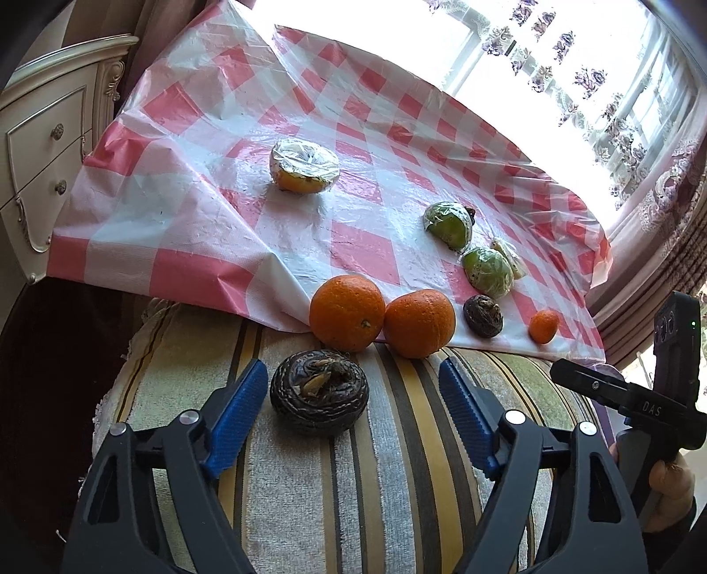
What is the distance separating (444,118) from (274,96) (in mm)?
473

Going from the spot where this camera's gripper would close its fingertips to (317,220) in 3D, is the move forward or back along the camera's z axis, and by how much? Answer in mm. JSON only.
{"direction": "forward", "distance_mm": 83}

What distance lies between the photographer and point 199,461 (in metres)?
0.05

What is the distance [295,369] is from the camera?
0.343 ft

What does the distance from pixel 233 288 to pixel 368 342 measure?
0.243 feet

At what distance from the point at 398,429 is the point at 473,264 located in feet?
0.67

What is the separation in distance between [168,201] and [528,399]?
261 mm

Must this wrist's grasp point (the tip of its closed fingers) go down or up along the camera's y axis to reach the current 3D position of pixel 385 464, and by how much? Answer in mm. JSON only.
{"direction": "down", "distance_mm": 35}

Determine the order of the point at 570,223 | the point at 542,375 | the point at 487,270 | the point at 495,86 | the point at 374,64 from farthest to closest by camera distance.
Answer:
1. the point at 495,86
2. the point at 570,223
3. the point at 374,64
4. the point at 487,270
5. the point at 542,375

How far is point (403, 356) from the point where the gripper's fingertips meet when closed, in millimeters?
33

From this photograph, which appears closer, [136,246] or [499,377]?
[136,246]

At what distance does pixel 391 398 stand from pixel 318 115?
467mm

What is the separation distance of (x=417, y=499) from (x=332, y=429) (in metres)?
0.05

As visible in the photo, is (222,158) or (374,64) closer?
(222,158)

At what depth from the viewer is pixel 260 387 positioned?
10.0 cm

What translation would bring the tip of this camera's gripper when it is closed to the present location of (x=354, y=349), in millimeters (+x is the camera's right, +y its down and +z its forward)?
(0, -5, 11)

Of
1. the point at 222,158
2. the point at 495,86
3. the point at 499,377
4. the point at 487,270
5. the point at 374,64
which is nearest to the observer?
the point at 499,377

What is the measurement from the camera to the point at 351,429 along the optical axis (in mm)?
107

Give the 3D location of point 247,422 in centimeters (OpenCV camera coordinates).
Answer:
(-3.9, 4.7, 8.5)

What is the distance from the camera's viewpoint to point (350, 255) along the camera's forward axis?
204 mm

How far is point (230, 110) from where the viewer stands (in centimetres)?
25.0

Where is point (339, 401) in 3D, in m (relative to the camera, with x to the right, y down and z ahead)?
(-0.006, 0.041, 0.098)

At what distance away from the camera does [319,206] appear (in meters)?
0.23

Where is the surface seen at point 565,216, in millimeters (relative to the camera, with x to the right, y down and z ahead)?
(540, -199, 526)

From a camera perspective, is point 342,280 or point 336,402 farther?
point 342,280

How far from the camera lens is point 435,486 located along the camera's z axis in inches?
3.53

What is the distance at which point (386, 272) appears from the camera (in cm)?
21.0
